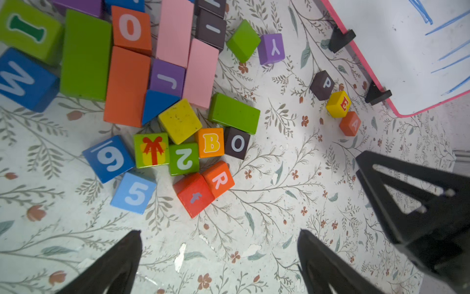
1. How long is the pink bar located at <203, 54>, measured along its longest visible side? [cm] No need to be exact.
6 cm.
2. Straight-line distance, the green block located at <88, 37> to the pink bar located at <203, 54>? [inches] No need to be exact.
4 in.
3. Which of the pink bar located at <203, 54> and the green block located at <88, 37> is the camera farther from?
The pink bar.
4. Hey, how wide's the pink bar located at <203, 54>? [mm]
29 mm.
